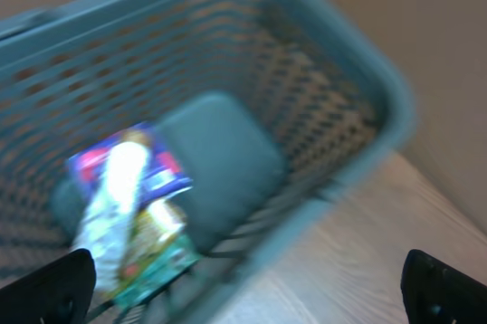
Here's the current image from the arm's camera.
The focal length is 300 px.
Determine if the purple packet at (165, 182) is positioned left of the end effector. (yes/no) yes
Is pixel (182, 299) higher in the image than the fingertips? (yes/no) no
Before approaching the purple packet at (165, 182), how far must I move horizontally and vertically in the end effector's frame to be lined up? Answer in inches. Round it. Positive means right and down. -5, 6
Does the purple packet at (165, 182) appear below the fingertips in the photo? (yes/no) no
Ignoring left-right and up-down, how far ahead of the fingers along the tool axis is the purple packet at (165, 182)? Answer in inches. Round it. 12
